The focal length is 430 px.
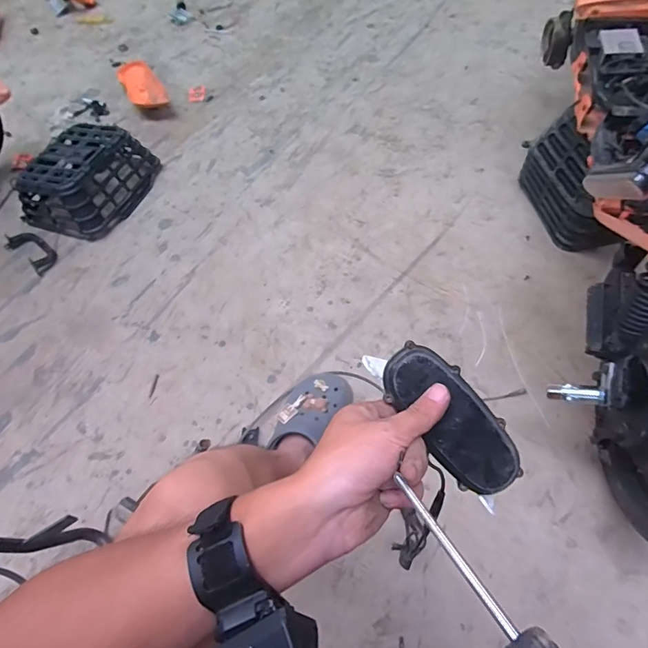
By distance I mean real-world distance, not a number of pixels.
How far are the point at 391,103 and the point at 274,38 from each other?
0.56m

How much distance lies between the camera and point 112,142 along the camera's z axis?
1.05m

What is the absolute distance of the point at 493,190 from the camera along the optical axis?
1.08 metres

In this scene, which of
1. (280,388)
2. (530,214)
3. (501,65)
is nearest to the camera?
(280,388)

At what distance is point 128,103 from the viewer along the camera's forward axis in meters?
1.34

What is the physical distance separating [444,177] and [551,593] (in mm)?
919

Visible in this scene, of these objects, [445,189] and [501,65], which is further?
[501,65]

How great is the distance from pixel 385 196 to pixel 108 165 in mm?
681

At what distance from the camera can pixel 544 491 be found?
2.395 ft

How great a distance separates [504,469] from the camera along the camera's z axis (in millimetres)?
320

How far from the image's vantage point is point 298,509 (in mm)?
255

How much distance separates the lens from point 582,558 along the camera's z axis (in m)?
0.67

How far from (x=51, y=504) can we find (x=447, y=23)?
71.63 inches

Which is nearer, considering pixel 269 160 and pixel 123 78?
pixel 269 160

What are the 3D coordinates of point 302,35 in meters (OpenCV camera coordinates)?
(-0.077, -1.017, 1.505)

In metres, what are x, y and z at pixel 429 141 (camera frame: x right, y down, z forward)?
(0.295, -0.509, 1.192)

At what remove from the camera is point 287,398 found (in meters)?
0.80

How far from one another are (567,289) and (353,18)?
4.214ft

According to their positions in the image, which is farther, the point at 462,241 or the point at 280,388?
the point at 462,241

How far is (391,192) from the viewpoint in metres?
1.09

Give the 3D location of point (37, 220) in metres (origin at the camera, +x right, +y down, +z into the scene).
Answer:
(-0.710, -0.257, 1.059)

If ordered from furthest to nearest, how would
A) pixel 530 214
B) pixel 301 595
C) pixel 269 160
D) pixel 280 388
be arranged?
1. pixel 269 160
2. pixel 530 214
3. pixel 280 388
4. pixel 301 595

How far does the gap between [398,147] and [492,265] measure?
456mm
